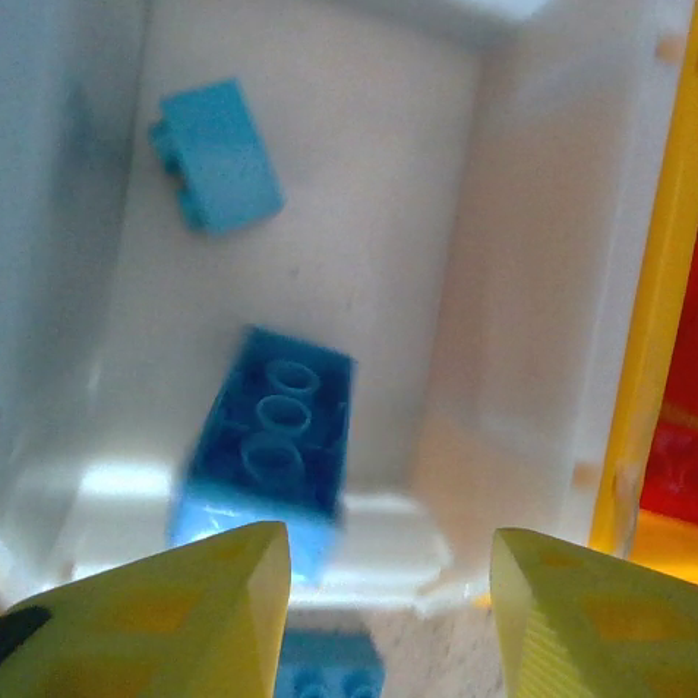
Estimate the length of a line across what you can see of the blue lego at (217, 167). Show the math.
Real span ≈ 3.4 cm
Edge pixels: (187, 93), (241, 226)
Span in pixels = sqrt((241 - 187)^2 + (226 - 93)^2) = 144 px
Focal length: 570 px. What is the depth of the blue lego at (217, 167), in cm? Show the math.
Distance = focal length * real span / span in pixels = 570 * 3.4 / 144 = 13.5 cm
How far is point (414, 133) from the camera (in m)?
0.18
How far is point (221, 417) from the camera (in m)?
0.12
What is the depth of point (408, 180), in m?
0.18
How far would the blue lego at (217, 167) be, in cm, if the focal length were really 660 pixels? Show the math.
Distance = focal length * real span / span in pixels = 660 * 3.4 / 144 = 15.6 cm
